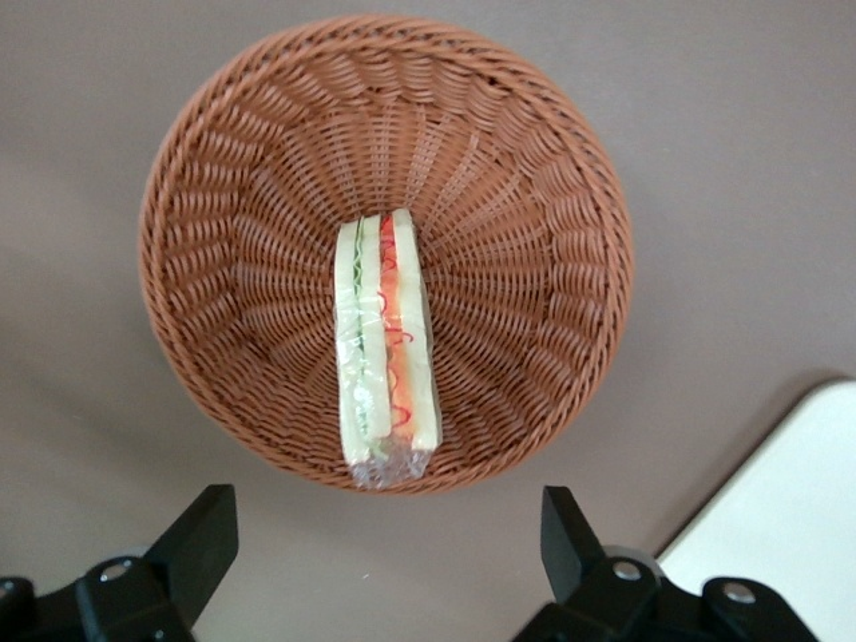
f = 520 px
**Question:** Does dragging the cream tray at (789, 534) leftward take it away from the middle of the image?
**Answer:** No

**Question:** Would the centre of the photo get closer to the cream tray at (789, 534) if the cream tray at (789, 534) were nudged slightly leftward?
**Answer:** Yes

